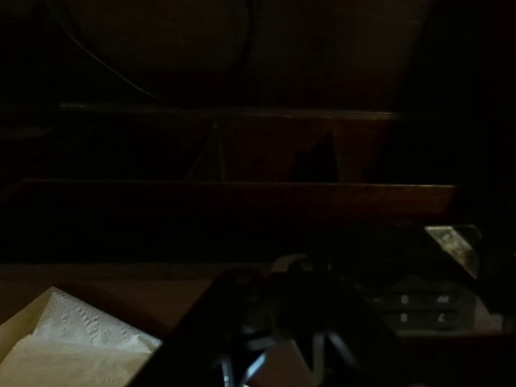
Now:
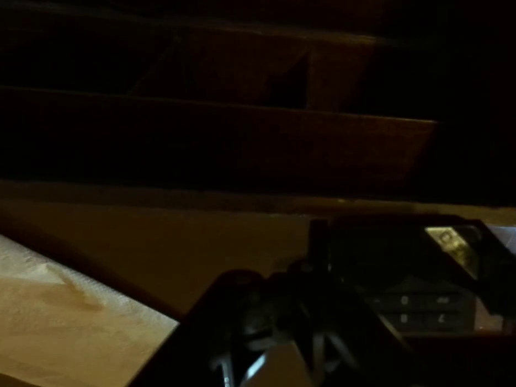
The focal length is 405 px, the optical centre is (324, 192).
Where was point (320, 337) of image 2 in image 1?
on the gripper
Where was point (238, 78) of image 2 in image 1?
[269, 156]
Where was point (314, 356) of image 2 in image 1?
on the gripper
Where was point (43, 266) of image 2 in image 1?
[135, 337]
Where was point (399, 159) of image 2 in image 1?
[424, 220]
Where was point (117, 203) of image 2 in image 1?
[202, 278]
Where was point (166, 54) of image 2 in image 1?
[210, 141]
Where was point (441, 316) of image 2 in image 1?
moved
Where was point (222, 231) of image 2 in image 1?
hidden
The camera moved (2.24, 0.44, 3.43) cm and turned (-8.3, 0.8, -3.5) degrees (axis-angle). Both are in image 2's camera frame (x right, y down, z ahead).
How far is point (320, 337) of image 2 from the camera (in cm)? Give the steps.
Same point in image 1: it moves with the camera, so can't triangulate
Depth by eye: about 10.0 cm
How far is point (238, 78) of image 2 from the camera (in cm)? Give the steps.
Same point in image 1: (269, 156)
Lens distortion: small
With the camera's turn undone = (269, 156) rotated by (8.3, -0.8, 3.5) degrees = (266, 92)
Shift in x = 266 - 238 = 28 px
Pixels from centre = 266 - 324 = -58 px
Depth = (focal length * move right - pixels from centre * move ahead) / shift = (405 * 2.24 - (-58) * 3.43) / 28 = (907.2 - (-198.94)) / 28 = 1106.14 / 28 = 39.5 cm
